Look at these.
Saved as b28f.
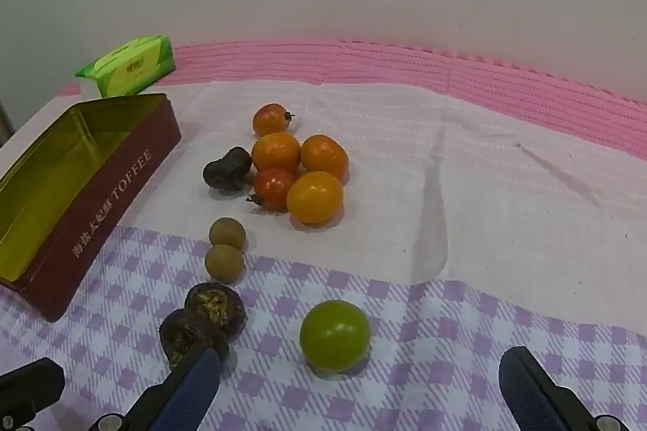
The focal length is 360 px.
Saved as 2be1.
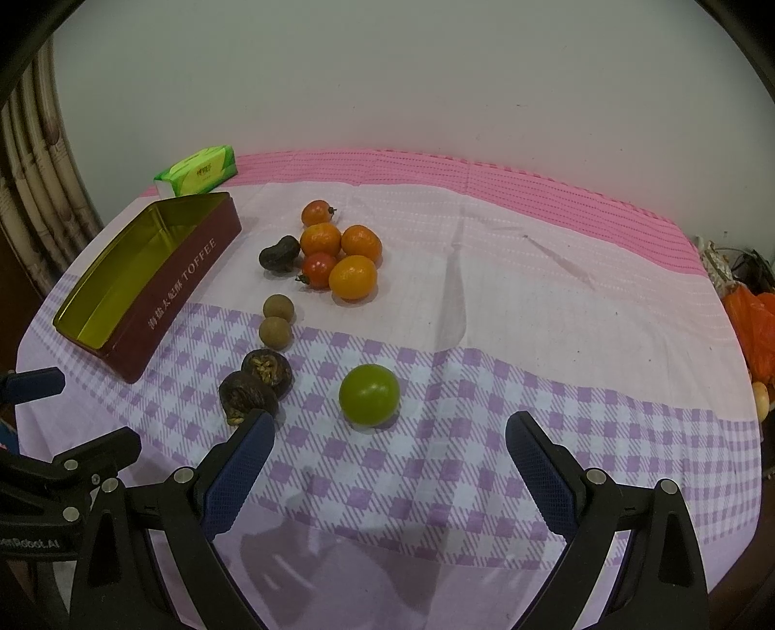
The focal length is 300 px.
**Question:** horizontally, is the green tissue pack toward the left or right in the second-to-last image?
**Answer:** left

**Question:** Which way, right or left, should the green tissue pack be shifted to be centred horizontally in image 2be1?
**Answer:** right

